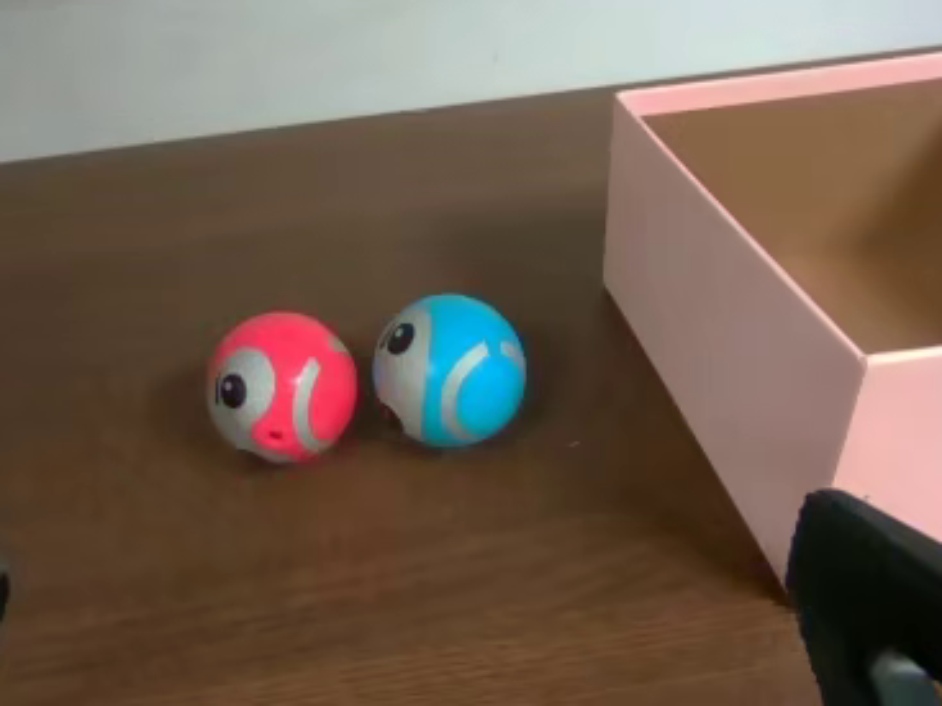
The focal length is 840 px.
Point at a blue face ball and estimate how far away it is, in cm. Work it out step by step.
Position in the image: (447, 358)
Endpoints: (373, 370), (524, 370)
Span in the image = 524 - 373 = 151 px
True span ≈ 5.7 cm
Distance from the camera = focal length * true span / span in the image = 840 * 5.7 / 151 = 31.7 cm
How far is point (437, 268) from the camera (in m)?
0.448
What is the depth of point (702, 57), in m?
0.638
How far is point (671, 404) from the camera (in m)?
0.347
